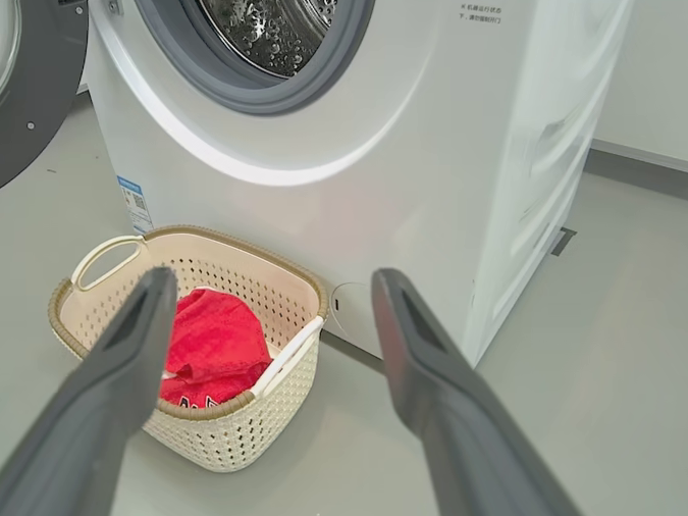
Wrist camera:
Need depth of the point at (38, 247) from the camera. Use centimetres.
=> 81.3 cm
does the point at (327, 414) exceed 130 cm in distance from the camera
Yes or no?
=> no
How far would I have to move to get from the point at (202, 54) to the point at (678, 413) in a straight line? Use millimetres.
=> 661 mm
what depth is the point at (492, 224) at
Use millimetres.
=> 450 mm
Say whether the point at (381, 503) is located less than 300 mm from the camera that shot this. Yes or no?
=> no
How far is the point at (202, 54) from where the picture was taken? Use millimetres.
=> 554 mm
